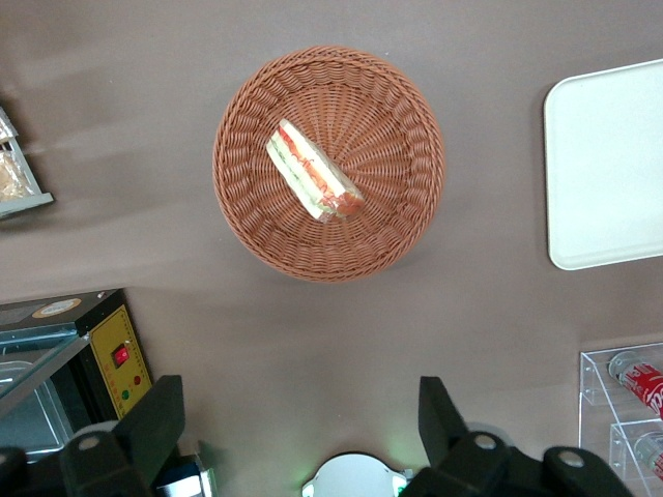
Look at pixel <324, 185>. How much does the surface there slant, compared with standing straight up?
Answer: 48 degrees
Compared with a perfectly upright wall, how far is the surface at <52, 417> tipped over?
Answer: 83 degrees
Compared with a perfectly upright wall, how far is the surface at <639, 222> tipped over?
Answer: 90 degrees
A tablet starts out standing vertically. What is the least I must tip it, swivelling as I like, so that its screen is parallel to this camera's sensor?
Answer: 73 degrees
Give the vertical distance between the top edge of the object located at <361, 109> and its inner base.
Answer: 0.044 meters
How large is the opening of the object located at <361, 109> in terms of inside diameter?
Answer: 0.273 meters
